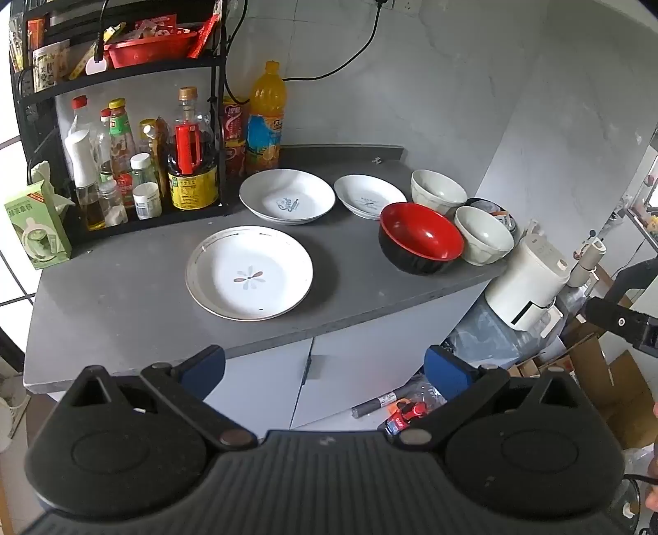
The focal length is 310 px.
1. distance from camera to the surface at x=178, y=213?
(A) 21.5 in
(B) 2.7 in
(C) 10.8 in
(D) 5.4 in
A
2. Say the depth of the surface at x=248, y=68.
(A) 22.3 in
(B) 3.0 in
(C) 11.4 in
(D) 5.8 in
A
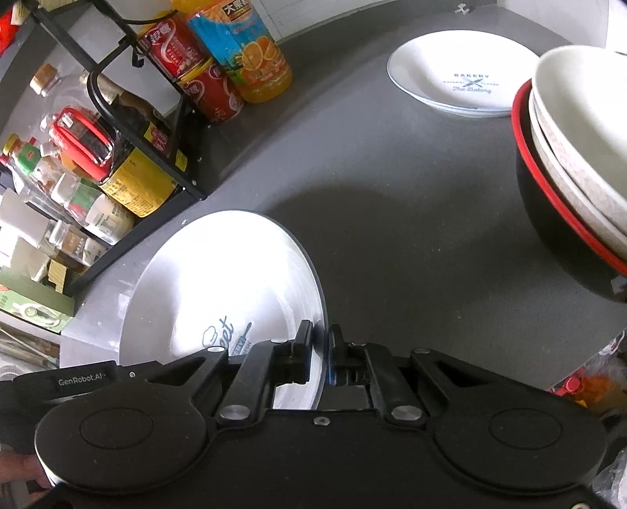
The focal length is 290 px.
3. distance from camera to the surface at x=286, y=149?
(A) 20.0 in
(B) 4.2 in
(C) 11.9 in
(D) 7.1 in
C
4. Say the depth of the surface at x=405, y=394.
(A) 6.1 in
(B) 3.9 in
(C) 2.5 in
C
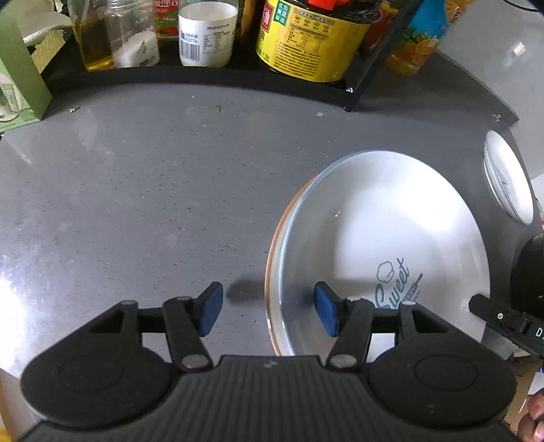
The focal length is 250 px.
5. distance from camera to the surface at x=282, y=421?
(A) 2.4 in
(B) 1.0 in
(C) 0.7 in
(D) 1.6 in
D
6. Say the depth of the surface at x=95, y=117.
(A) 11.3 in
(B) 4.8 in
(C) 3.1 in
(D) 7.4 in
D
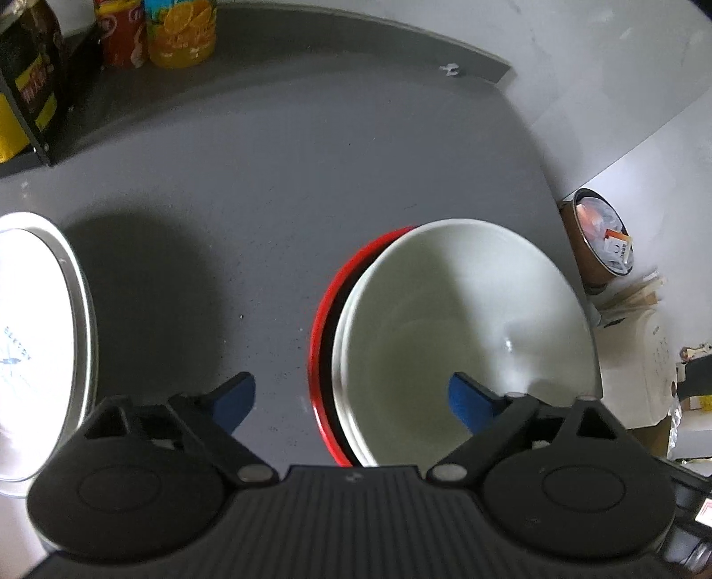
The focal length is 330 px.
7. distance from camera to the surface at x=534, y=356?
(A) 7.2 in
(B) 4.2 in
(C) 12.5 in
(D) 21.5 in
A
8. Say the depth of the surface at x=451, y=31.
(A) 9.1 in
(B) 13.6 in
B
